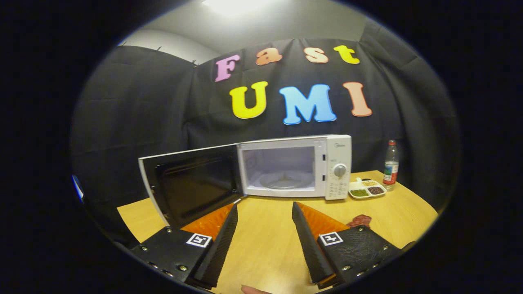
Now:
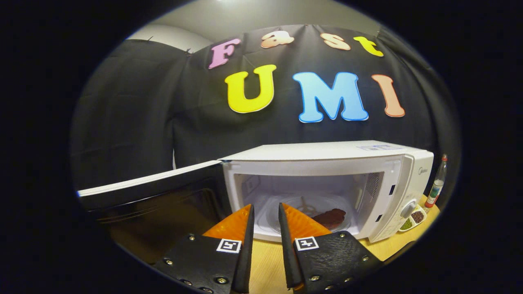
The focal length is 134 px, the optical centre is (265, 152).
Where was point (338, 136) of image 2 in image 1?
[311, 132]
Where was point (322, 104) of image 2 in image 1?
[300, 111]
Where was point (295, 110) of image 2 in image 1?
[281, 115]
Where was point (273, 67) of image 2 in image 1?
[266, 83]
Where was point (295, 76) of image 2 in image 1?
[281, 91]
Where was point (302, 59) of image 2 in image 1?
[287, 74]
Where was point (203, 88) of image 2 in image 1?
[212, 98]
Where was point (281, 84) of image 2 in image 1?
[271, 96]
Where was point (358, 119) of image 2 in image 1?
[328, 120]
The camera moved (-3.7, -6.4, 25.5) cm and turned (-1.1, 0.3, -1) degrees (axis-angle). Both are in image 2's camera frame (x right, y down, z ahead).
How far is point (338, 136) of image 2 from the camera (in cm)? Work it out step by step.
Match in image 1: (311, 132)
Lens distortion: too large to triangulate
Depth by eye ≈ 52.5 cm
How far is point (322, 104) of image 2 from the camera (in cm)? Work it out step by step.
Match in image 1: (300, 111)
Lens distortion: too large to triangulate
Depth by eye ≈ 53.1 cm
